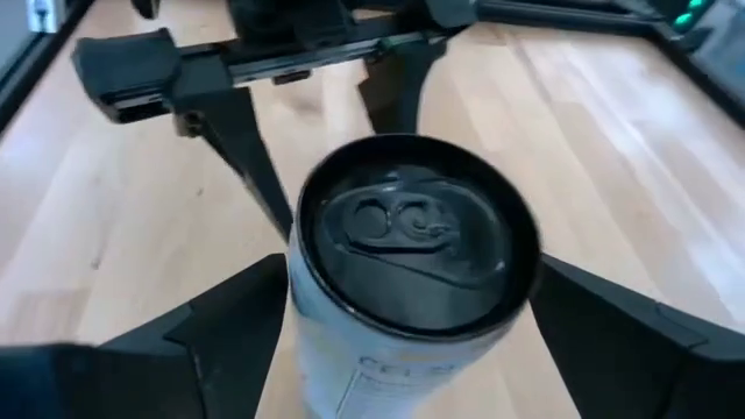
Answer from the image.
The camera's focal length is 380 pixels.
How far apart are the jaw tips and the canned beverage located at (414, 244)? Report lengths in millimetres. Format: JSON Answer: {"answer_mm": 20}
